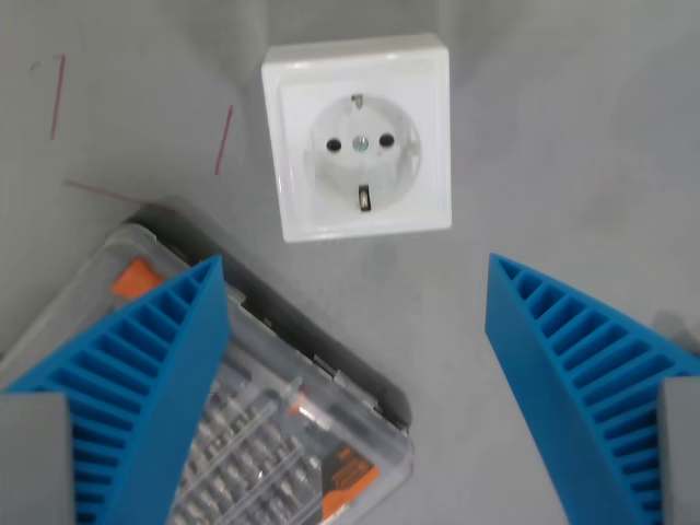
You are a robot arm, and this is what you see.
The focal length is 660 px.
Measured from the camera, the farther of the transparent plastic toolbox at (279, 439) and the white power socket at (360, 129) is the transparent plastic toolbox.
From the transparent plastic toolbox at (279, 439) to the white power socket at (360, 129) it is 15.1 cm.
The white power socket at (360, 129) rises 4.8 cm from the table.
